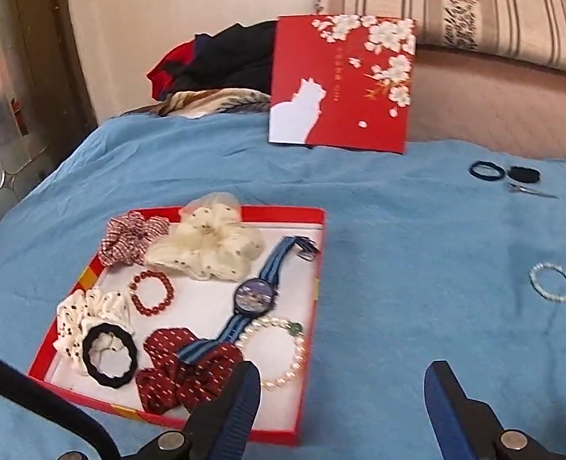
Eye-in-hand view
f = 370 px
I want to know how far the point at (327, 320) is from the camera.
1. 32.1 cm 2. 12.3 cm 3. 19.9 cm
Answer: 1
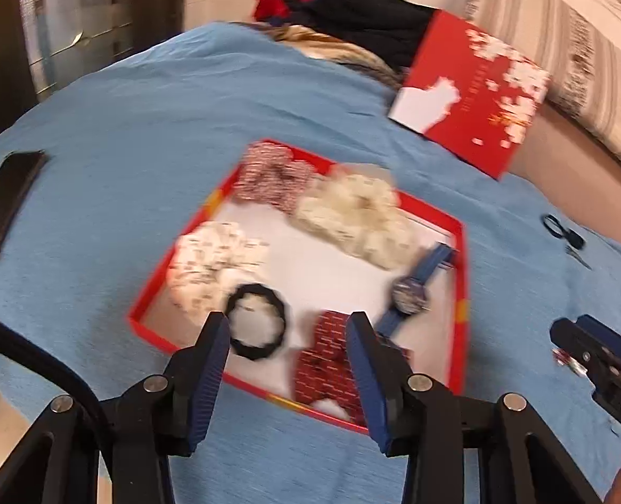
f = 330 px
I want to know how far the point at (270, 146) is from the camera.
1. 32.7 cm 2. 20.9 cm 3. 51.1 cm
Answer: 1
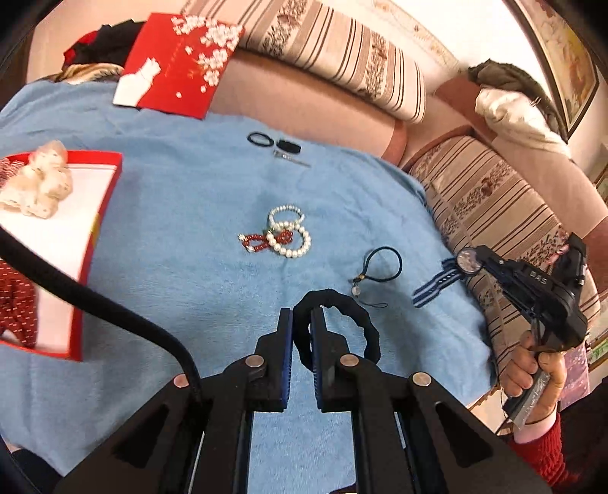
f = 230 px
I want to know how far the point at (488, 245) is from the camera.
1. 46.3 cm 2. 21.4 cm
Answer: 1
